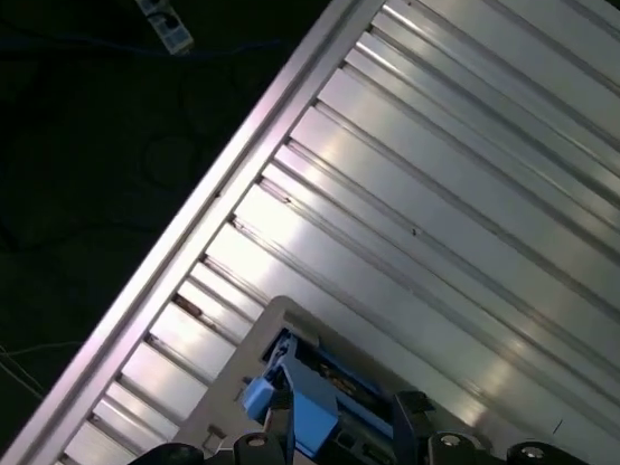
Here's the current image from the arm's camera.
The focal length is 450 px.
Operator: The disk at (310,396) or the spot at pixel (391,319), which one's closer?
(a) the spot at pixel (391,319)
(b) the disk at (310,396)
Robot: b
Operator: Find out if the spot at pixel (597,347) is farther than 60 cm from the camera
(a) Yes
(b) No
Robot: b
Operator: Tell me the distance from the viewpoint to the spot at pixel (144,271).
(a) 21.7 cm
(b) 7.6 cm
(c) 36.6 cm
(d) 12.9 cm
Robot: c
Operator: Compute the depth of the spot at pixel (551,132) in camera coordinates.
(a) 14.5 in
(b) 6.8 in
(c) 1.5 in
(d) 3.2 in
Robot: a
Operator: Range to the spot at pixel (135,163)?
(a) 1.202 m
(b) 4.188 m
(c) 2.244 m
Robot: a
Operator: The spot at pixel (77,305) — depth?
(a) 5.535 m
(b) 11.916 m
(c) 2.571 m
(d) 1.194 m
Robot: d
